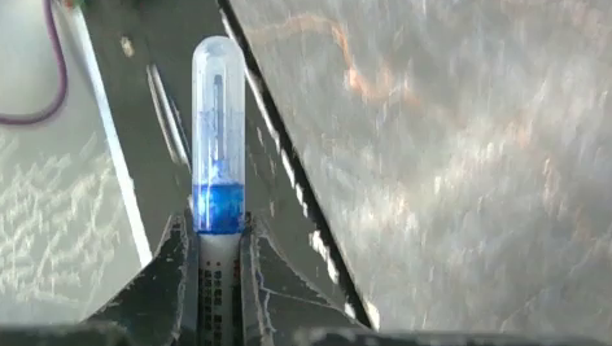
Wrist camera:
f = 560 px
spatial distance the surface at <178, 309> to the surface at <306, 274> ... 19.4 cm
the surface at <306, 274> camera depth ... 27.2 cm
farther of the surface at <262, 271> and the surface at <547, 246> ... the surface at <547, 246>
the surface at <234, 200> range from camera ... 12.2 cm
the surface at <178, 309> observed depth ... 8.1 cm
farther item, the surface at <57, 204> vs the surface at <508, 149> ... the surface at <57, 204>
